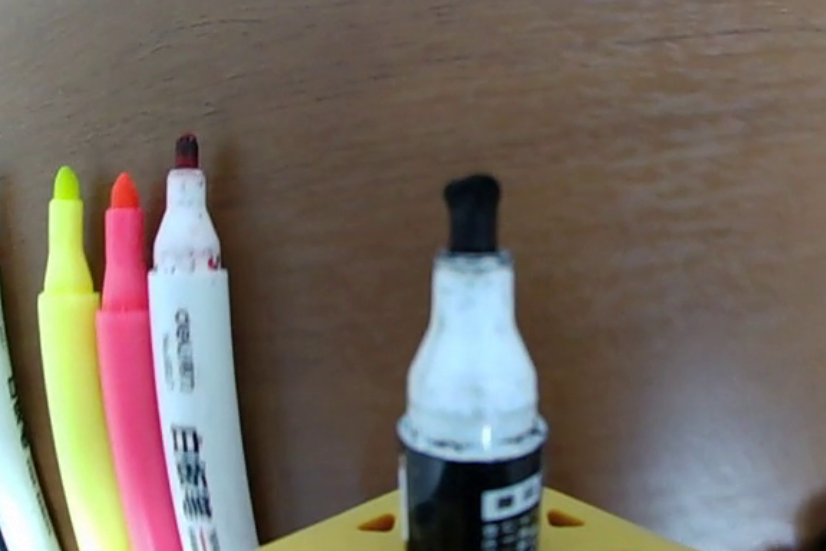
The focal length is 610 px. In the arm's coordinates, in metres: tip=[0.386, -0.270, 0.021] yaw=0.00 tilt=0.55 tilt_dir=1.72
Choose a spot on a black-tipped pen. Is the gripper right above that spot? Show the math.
Black-tipped pen: pixel (472, 383)
Where the gripper would land: (497, 478)
Gap right in the image ≈ 0.000 m
Gap up in the image ≈ 0.030 m
Image right, in the arm's axes = (cos(yaw), sin(yaw)) = (cos(0.00), sin(0.00)) = (1.000, 0.000)
Image up, in the arm's axes = (-sin(yaw), cos(yaw)) = (0.000, 1.000)
Move = gap right × image right + gap up × image up = 0.000 × (1.000, 0.000) + 0.030 × (0.000, 1.000) = (0.000, 0.030) m
Goal = tip + move = (0.386, -0.270) + (0.000, 0.030) = (0.386, -0.240) m
Length of the move = √(0.000² + 0.030²) = 0.030 m
Lined up (within 0.02 m)? 0.030 ≥ 0.02, so no
